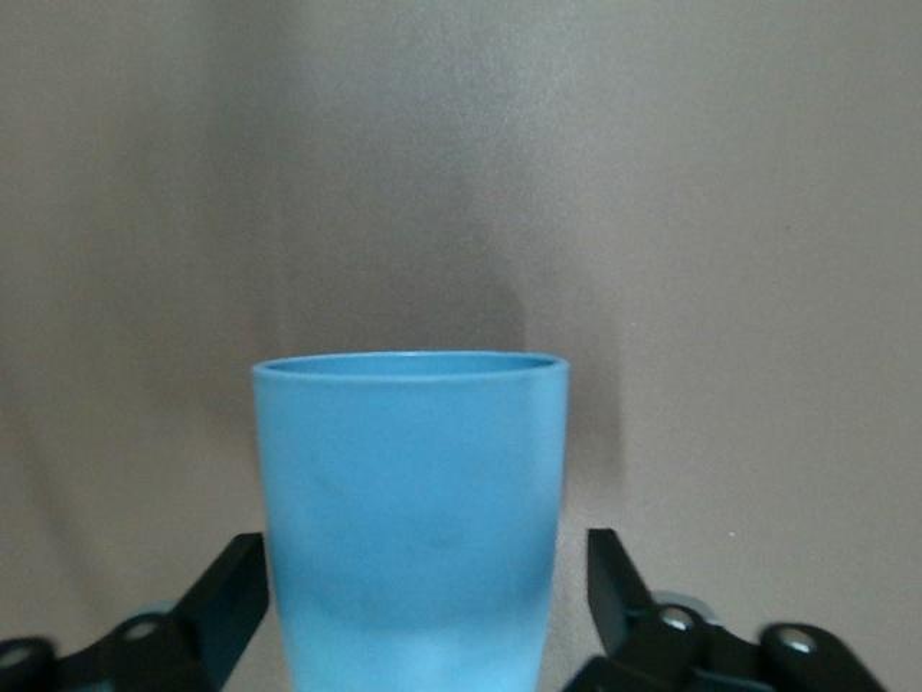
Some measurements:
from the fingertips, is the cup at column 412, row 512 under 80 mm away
Yes.
